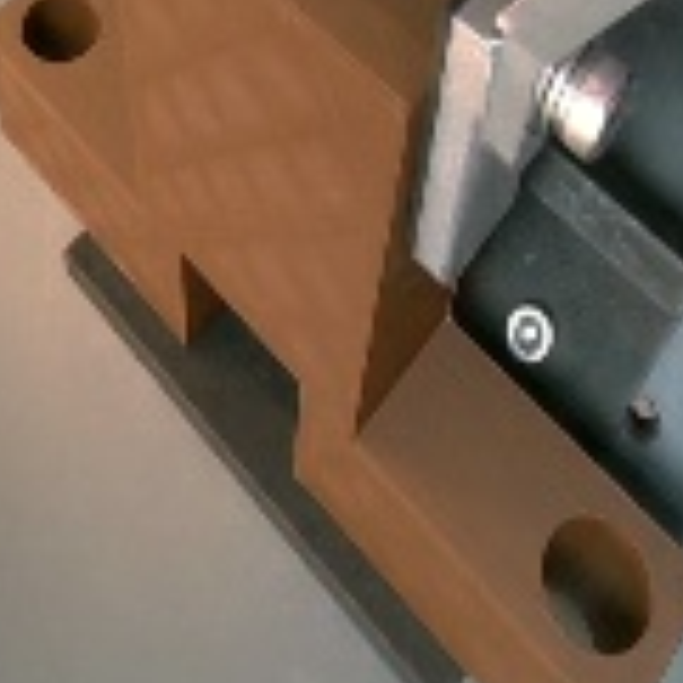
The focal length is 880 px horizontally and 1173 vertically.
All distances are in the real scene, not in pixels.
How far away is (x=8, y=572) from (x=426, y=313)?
185 mm

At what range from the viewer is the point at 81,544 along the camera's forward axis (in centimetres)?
27.2

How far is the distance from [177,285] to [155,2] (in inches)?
2.40

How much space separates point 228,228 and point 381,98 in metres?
0.05

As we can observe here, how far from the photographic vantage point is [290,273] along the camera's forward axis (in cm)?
15.1

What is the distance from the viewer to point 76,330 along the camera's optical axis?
26.4cm

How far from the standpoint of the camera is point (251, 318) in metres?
0.17

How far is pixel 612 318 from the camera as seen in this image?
189mm

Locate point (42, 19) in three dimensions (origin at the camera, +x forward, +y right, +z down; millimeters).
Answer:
(212, -75, -61)

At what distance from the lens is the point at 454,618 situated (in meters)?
0.17

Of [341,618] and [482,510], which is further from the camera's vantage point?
[341,618]

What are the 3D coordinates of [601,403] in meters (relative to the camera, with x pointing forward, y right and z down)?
(0.193, 0.054, 0.009)

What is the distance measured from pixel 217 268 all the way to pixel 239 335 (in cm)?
4.1

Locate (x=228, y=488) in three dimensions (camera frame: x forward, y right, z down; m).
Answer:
(0.245, -0.032, 0.030)

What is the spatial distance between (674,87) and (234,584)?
5.78 inches

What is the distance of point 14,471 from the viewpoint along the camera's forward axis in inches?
11.08

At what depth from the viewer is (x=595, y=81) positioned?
0.11 metres

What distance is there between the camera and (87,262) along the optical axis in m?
0.21

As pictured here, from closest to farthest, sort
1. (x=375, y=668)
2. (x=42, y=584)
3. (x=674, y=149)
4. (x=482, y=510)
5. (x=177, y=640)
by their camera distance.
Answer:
1. (x=482, y=510)
2. (x=674, y=149)
3. (x=375, y=668)
4. (x=177, y=640)
5. (x=42, y=584)

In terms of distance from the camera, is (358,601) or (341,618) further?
(341,618)

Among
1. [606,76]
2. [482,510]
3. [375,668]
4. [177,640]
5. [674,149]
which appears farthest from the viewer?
[177,640]

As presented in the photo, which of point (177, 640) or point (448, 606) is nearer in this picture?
point (448, 606)
